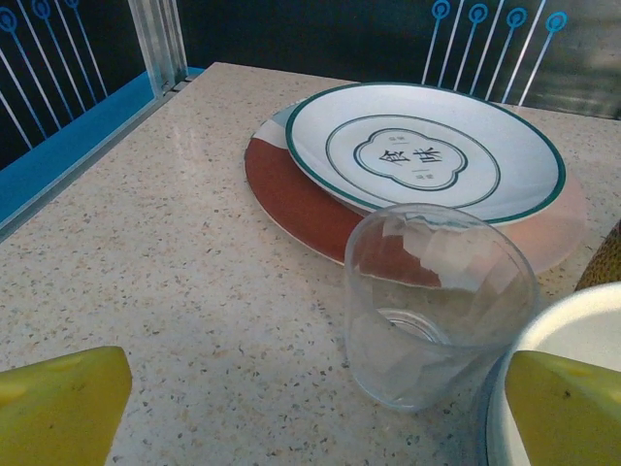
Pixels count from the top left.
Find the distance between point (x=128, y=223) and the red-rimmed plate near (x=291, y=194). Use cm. 12 cm
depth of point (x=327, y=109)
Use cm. 32 cm
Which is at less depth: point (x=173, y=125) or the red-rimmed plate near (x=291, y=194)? the red-rimmed plate near (x=291, y=194)
